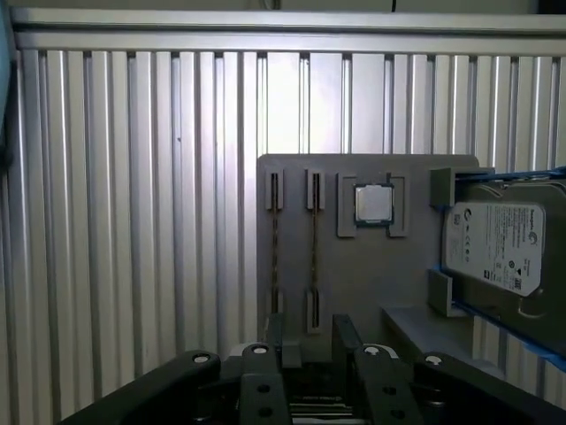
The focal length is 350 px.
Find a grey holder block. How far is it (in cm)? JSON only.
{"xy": [439, 300], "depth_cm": 30.6}
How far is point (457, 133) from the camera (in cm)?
32.5
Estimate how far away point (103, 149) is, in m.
0.319
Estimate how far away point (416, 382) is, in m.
0.109
